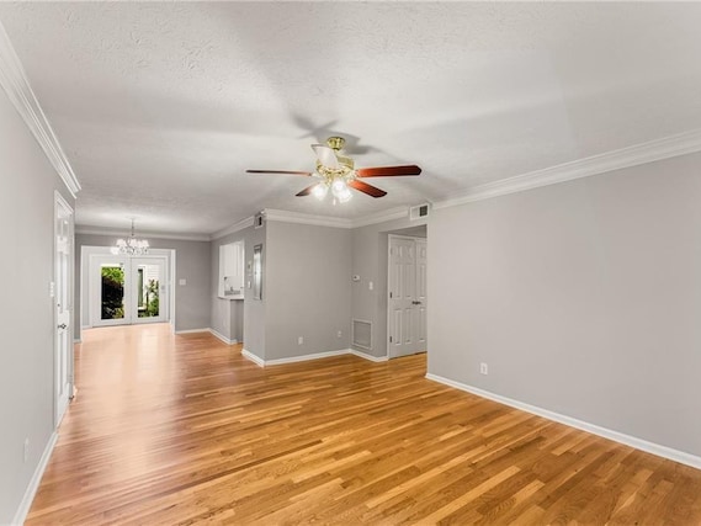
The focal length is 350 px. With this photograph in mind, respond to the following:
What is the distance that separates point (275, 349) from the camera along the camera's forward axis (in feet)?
18.0

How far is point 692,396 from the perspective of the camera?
2736 millimetres

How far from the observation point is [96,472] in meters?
2.43

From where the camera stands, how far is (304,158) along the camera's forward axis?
3.05 m

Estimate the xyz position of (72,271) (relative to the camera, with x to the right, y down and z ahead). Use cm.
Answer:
(-322, 10, 394)

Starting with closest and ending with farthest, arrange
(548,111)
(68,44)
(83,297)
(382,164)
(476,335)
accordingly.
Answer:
(68,44) < (548,111) < (382,164) < (476,335) < (83,297)

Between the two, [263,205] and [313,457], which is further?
[263,205]

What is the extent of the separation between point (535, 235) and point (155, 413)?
4324 millimetres

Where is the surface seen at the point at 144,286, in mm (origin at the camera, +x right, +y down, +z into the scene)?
(-5947, 675, 9908)

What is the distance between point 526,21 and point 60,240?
167 inches

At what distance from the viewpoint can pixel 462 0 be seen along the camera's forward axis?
1370 millimetres

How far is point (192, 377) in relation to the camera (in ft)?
15.7

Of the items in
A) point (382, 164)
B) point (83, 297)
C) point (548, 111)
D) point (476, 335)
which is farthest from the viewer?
point (83, 297)

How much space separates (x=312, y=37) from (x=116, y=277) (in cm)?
1018

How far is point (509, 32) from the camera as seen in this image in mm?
1548

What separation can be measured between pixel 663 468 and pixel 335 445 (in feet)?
8.04

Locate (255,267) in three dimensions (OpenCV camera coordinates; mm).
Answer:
(-1595, 83, 5811)

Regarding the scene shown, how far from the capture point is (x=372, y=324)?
5.88 metres

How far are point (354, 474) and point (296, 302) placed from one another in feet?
11.4

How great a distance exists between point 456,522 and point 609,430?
199 cm

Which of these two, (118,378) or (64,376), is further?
(118,378)

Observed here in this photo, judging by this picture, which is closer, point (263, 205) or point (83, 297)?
point (263, 205)

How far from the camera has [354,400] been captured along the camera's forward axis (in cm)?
396
